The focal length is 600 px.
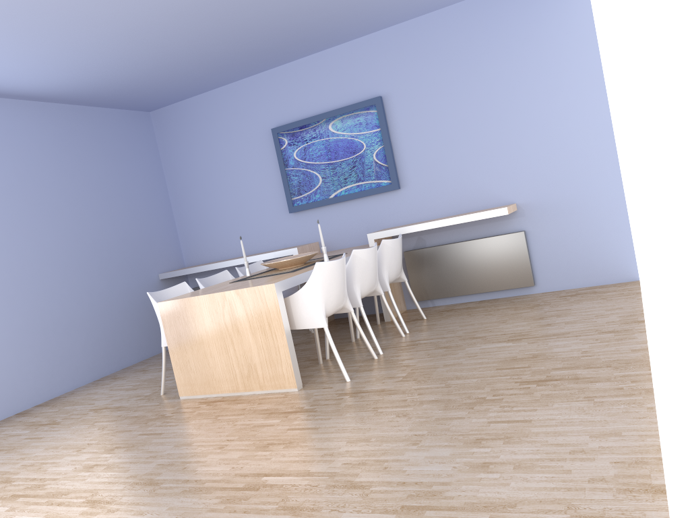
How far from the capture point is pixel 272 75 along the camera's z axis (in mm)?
6230

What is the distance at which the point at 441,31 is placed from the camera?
544 cm

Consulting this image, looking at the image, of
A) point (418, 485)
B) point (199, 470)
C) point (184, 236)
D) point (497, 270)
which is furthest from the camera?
point (184, 236)

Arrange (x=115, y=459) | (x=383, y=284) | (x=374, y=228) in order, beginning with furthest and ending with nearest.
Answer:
1. (x=374, y=228)
2. (x=383, y=284)
3. (x=115, y=459)

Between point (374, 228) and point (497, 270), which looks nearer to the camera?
point (497, 270)

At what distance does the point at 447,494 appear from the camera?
2.13 metres

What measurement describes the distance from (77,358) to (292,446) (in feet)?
11.5

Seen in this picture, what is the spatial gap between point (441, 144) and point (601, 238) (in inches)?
64.7

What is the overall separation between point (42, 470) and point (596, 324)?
11.5ft

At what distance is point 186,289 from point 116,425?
1279 mm

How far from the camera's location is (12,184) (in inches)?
208

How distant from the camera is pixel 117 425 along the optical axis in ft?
13.0

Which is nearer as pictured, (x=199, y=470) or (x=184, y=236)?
(x=199, y=470)

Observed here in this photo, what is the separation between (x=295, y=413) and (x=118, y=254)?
11.8 ft

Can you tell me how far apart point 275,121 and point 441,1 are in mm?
2075

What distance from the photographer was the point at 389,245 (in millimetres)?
4965

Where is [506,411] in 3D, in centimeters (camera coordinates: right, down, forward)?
(75, 71, 279)

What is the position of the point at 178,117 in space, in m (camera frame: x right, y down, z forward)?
(-1.90, -1.62, 6.81)

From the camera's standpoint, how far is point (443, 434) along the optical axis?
2.68 m

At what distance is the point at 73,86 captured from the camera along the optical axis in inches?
213

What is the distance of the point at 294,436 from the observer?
3.05 m

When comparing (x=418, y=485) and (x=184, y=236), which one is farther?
(x=184, y=236)

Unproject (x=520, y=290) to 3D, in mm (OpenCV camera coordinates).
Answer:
(1614, 288, 5495)
